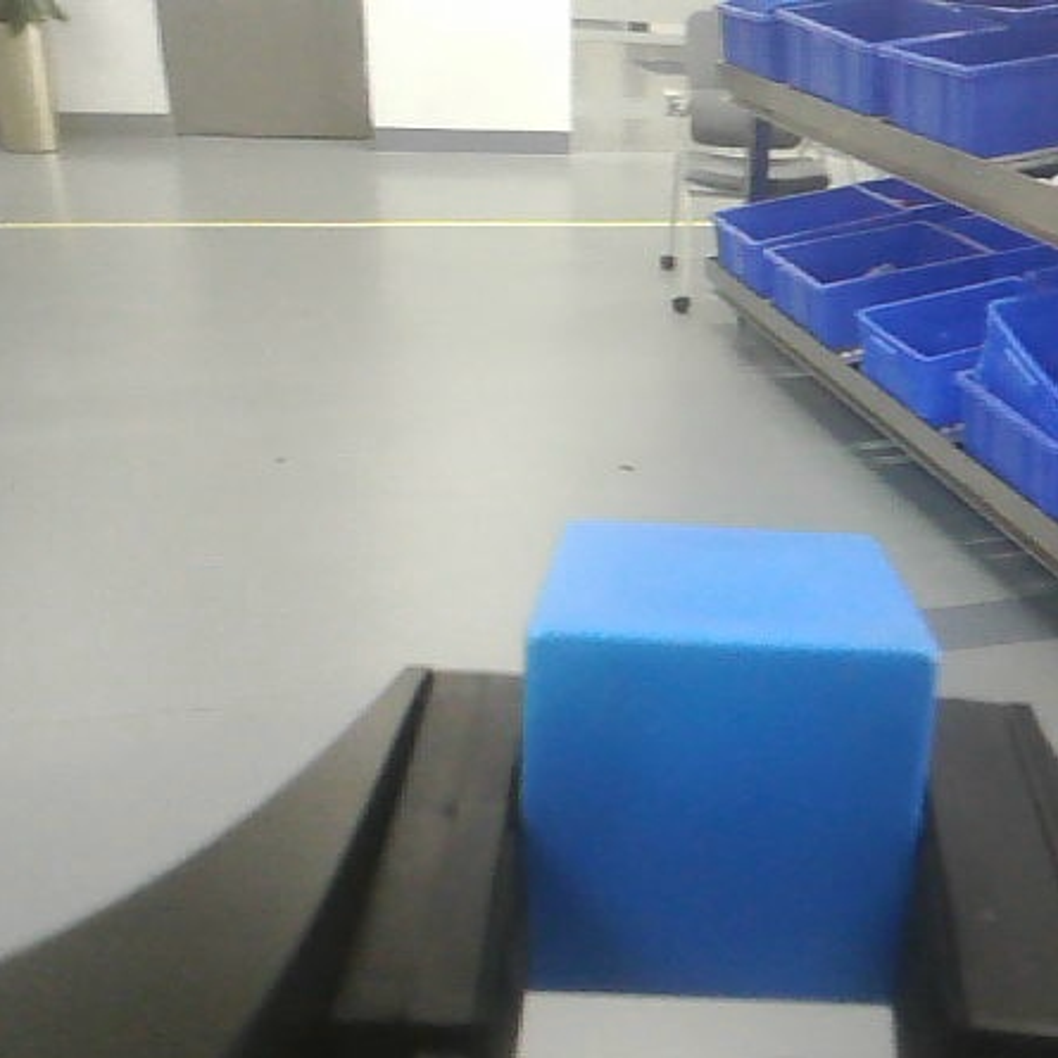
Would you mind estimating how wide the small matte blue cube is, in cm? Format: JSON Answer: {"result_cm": 3.3}
